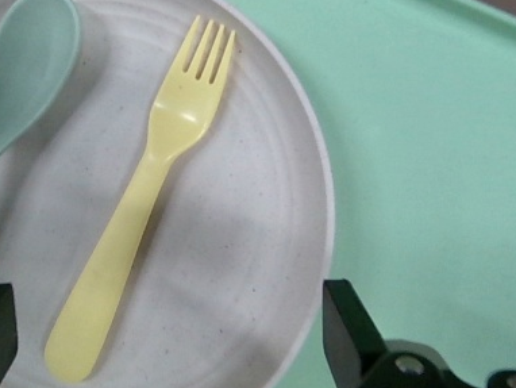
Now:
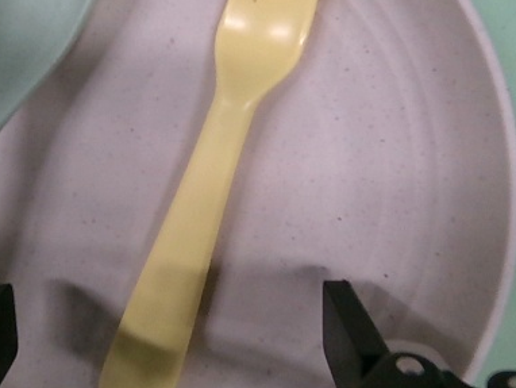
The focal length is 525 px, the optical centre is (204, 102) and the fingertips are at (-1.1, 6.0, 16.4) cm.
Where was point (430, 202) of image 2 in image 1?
[286, 241]
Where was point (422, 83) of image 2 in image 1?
[288, 157]
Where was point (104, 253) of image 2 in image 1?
[58, 255]
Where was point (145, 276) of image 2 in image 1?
[84, 274]
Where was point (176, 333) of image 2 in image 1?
[102, 317]
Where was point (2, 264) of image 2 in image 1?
out of view
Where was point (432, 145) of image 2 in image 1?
[292, 201]
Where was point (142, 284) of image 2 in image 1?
[81, 279]
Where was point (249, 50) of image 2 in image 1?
[171, 122]
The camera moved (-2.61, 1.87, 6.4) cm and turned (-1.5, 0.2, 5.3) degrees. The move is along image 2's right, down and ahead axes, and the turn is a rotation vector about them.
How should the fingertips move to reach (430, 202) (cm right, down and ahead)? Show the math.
Match in image 1: (286, 241)
Lens distortion: small
Without the rotation = (286, 241) rotated by (1.5, -0.2, -5.3) degrees = (295, 218)
Disparity in x = 295 − 430 = -135 px
Pixels from centre = 295 − 204 = 91 px
Depth = (focal length × move right − pixels from centre × move ahead) / disparity = (525 × (-2.61) − 91 × 6.4) / (-135) = (-1370.25 − 582.4) / (-135) = -1952.65 / (-135) = 14.5 cm
Right of the camera = (x − centre x) × depth / focal length = (430 − 204) × 14.5 / 525 = 6.2 cm
Down from the camera = (y − centre y) × depth / focal length = (202 − 102) × 14.5 / 525 = 2.8 cm
From the fingertips = (right, down, depth) − fingertips = (6.2, 2.8, 14.5) − (-1.1, 6.0, 16.4) = (7.3, -3.2, -1.9) cm
Between the fingers? no
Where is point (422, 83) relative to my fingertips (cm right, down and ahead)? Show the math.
Match in image 1: (288, 157)
Lens distortion: small
Without the rotation = (288, 157) rotated by (1.5, -0.2, -5.3) degrees = (290, 135)
Disparity in x = 290 − 422 = -132 px
Pixels from centre = 290 − 204 = 86 px
Depth = (focal length × move right − pixels from centre × move ahead) / disparity = (525 × (-2.61) − 86 × 6.4) / (-132) = (-1370.25 − 550.4) / (-132) = -1920.65 / (-132) = 14.6 cm
Right of the camera = (x − centre x) × depth / focal length = (422 − 204) × 14.6 / 525 = 6.1 cm
Down from the camera = (y − centre y) × depth / focal length = (83 − 102) × 14.6 / 525 = -0.5 cm
From the fingertips = (right, down, depth) − fingertips = (6.1, -0.5, 14.6) − (-1.1, 6.0, 16.4) = (7.2, -6.5, -1.8) cm
Between the fingers? no
